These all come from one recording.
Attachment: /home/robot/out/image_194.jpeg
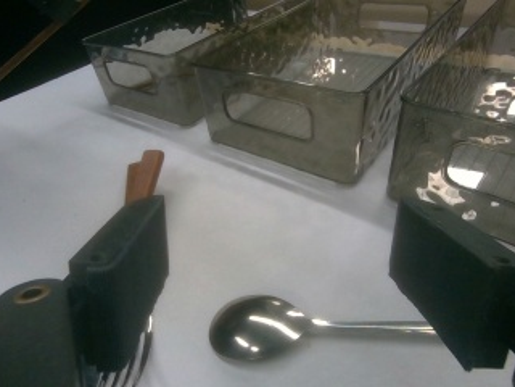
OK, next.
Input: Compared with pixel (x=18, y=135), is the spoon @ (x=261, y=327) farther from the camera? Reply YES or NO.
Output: NO
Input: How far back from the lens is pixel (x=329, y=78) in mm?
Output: 416 millimeters
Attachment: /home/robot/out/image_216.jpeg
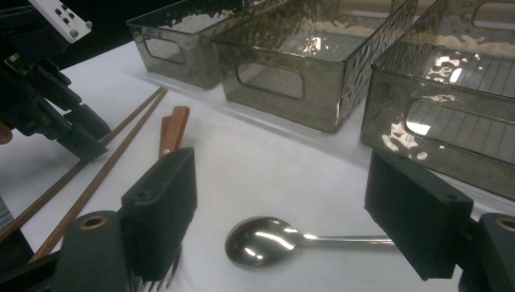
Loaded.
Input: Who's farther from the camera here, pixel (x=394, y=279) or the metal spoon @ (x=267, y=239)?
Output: the metal spoon @ (x=267, y=239)
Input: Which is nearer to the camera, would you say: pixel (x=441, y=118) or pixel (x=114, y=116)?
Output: pixel (x=441, y=118)
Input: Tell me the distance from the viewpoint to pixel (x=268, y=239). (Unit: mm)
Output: 187 millimeters
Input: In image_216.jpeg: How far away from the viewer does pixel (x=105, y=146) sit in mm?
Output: 293 millimeters
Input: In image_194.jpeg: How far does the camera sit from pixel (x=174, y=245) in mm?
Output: 243 millimeters
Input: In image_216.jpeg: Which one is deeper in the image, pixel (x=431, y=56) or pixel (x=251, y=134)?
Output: pixel (x=431, y=56)
